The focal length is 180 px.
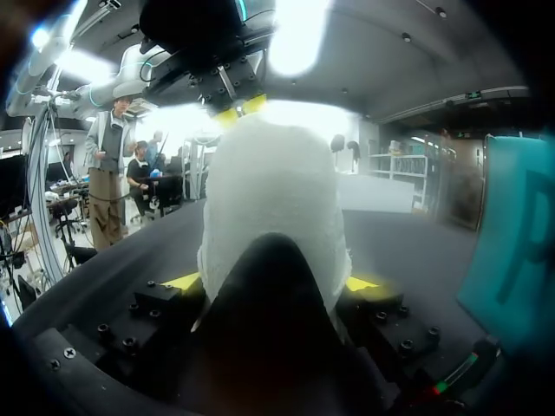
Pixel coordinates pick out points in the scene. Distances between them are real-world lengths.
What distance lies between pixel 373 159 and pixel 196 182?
4865 millimetres

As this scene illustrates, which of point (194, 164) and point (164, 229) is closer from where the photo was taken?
point (164, 229)

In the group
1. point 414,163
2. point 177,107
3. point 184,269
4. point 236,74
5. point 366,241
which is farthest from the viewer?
point 177,107

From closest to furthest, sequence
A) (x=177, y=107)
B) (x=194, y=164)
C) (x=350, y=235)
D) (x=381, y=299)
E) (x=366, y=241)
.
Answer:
(x=381, y=299) < (x=366, y=241) < (x=350, y=235) < (x=194, y=164) < (x=177, y=107)

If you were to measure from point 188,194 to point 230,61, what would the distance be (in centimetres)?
227.2

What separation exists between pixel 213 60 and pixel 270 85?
525.7cm

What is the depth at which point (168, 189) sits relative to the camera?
2114 millimetres

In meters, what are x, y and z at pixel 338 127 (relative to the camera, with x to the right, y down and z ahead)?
(1.921, -2.356, 4.601)

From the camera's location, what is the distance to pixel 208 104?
0.403 ft

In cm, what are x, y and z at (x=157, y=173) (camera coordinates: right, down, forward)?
(-138.1, -44.4, 188.5)

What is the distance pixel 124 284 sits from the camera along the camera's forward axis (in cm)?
11.6

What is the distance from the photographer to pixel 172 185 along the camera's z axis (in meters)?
2.148

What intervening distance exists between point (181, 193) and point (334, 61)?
12.785 ft

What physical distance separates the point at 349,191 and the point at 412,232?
0.689ft

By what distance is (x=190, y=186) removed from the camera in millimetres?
2118

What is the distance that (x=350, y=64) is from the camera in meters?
2.697

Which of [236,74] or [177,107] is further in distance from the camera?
[177,107]

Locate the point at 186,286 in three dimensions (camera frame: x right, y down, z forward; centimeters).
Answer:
(-4.3, 3.8, 8.0)

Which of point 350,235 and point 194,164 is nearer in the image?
point 350,235

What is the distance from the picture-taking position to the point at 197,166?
205.0cm

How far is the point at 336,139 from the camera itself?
4381 mm

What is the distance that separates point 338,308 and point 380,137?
6.105 meters

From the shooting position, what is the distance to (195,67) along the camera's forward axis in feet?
0.350
